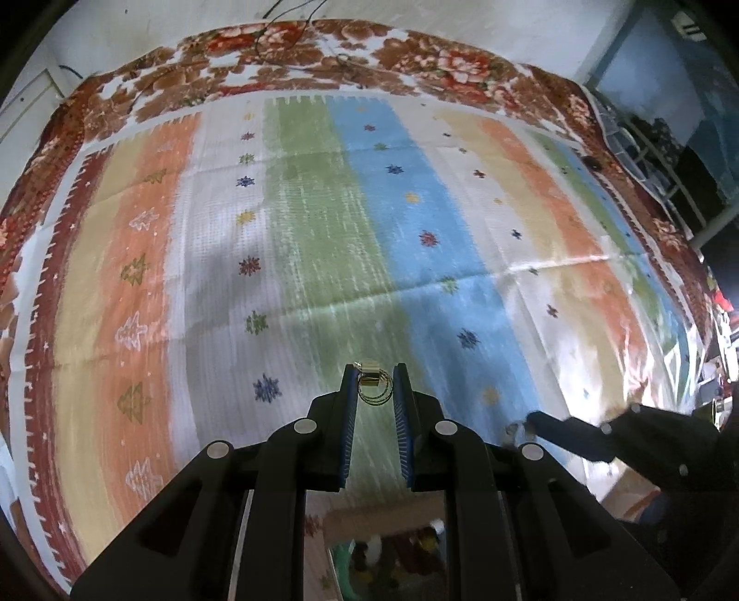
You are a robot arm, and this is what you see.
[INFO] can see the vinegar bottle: False.
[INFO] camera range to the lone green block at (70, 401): Lone green block not visible.
